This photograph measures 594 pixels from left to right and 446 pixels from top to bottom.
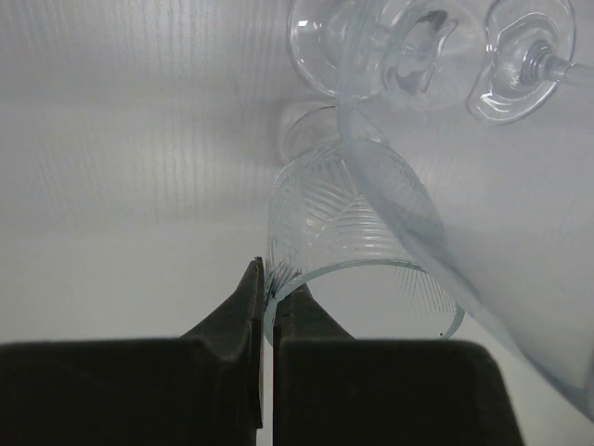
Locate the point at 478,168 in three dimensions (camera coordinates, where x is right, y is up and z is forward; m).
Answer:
(0.122, 0.040, 0.246)

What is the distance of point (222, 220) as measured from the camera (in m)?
0.24

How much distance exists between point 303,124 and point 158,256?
0.441ft

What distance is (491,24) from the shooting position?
194 mm

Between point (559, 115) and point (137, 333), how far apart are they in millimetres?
339

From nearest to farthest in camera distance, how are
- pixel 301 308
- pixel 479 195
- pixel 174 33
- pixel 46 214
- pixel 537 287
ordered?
pixel 301 308, pixel 174 33, pixel 46 214, pixel 479 195, pixel 537 287

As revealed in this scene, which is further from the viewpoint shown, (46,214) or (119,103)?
(46,214)

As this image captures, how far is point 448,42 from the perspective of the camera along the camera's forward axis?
197mm

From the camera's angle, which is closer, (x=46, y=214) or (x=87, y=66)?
(x=87, y=66)

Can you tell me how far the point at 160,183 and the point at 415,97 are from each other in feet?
0.53

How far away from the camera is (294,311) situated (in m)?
0.09

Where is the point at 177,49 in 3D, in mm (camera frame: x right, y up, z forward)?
(-63, 91, 186)

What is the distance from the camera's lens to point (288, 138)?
0.22m

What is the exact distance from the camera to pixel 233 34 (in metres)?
0.18

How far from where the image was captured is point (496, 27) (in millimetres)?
195

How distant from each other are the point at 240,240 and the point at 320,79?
0.383 feet

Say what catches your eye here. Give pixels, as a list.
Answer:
- wine glass (334, 232)

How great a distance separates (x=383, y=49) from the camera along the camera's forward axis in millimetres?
196
